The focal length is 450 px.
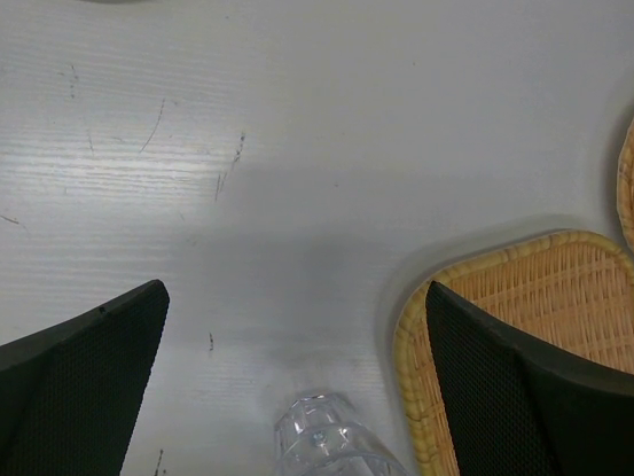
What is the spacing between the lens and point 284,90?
0.964ft

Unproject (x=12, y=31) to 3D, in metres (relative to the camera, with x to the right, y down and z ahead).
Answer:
(-0.180, -0.122, 0.261)

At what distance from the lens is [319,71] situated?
29.7cm

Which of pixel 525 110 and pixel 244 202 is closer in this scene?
pixel 244 202

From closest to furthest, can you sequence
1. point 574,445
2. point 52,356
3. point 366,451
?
point 574,445 < point 52,356 < point 366,451

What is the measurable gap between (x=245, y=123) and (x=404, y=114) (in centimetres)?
10.8

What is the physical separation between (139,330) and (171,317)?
0.180m

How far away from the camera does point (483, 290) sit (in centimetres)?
31.8

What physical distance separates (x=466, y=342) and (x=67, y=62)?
27.9 cm

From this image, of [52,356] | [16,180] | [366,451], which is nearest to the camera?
[52,356]

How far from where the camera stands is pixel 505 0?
0.315 m

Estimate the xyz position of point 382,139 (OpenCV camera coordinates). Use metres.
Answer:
(0.045, -0.068, 0.310)

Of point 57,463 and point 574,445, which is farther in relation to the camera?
point 57,463

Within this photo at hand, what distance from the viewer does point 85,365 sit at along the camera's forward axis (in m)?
0.095

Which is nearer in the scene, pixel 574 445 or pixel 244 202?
pixel 574 445

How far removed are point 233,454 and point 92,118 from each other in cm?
24.3

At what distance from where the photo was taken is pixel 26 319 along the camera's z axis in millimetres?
280

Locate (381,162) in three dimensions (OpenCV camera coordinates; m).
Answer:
(0.044, -0.052, 0.311)

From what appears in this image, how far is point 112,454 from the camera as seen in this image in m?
0.109

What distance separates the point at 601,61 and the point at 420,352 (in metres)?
0.254

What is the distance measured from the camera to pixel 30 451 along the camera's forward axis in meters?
0.077

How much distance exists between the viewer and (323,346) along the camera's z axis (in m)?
0.318

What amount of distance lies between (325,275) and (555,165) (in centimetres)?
19.2
